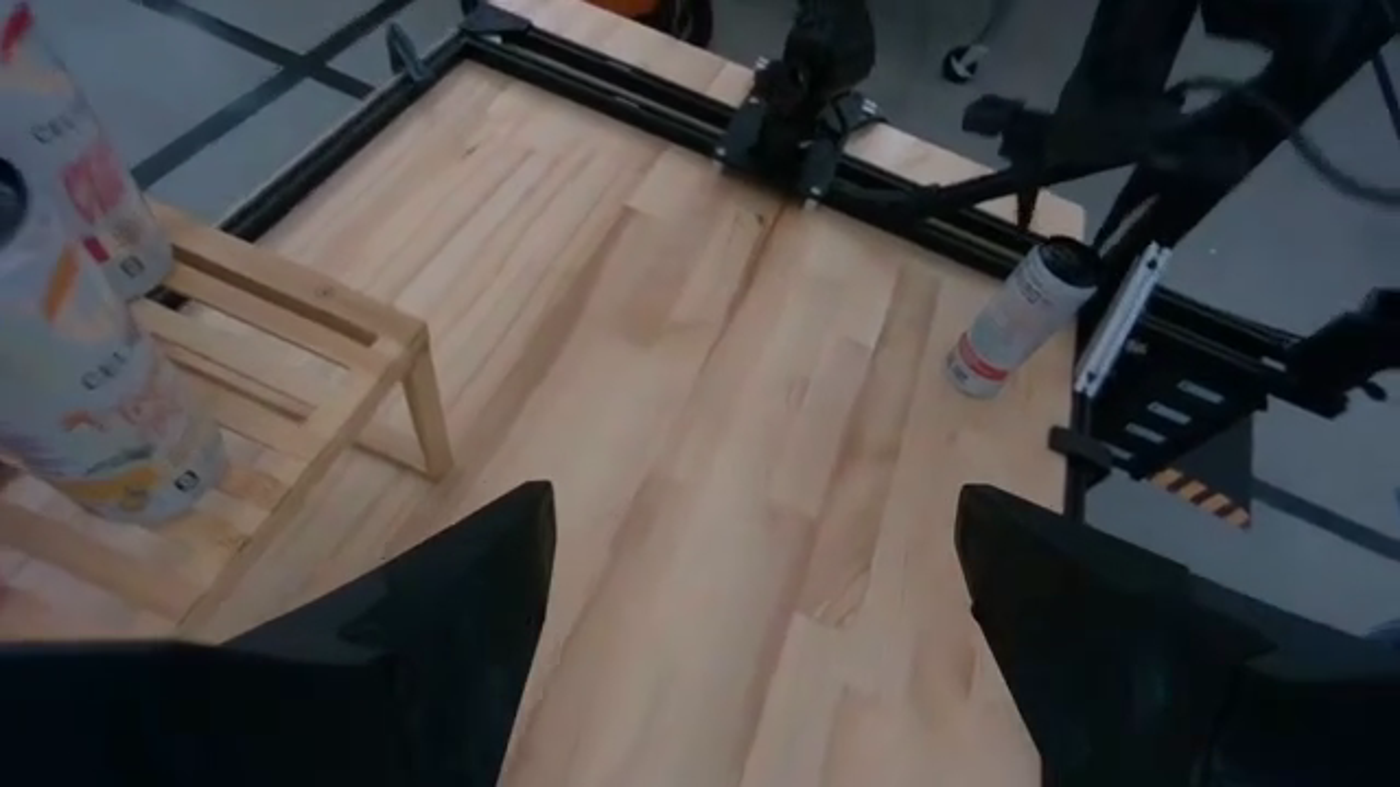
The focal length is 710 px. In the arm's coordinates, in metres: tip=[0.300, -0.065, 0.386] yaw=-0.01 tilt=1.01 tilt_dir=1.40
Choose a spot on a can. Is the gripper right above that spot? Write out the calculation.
Can: pixel (110, 433)
Going straight down, the gripper lands: below the image
Offset right in the image: about -0.189 m
Offset up in the image: about 0.087 m
Image right, in the arm's axes = (cos(yaw), sin(yaw)) = (cos(-0.01), sin(-0.01)) = (1.000, -0.010)
Image up, in the arm's axes = (-sin(yaw), cos(yaw)) = (0.010, 1.000)
Move = offset right * image right + offset up * image up = -0.189 * (1.000, -0.010) + 0.087 * (0.010, 1.000) = (-0.188, 0.089) m
Target = tip + move = (0.300, -0.065) + (-0.188, 0.089) = (0.112, 0.024) m
Distance to move = sqrt((-0.188)^2 + 0.089^2) = 0.208 m
Lined up (within 0.02 m)? 0.208 >= 0.02, so no
